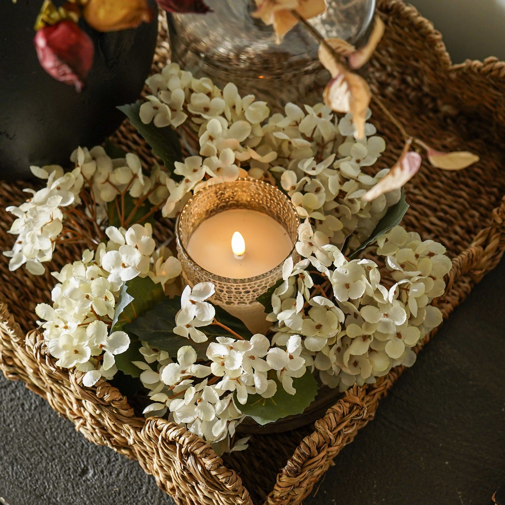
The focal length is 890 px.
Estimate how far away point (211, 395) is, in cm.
60.6
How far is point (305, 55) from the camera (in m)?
0.752
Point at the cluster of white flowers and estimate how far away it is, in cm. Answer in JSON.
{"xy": [308, 294], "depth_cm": 61.4}
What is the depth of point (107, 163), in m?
0.731
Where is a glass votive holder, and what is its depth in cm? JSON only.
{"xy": [227, 201], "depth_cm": 71.0}
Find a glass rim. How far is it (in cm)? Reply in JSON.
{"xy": [235, 279], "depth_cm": 62.4}
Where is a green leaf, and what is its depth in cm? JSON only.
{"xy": [166, 324], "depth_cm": 64.2}
